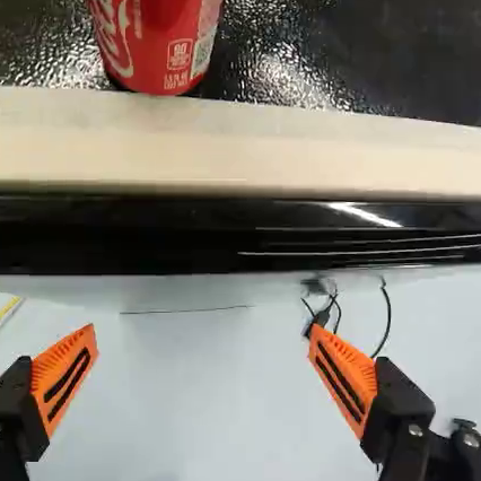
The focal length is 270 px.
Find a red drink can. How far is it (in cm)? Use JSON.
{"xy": [160, 40], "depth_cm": 11.9}
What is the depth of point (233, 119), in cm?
15.8
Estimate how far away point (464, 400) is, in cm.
106.6
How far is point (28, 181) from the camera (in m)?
0.133
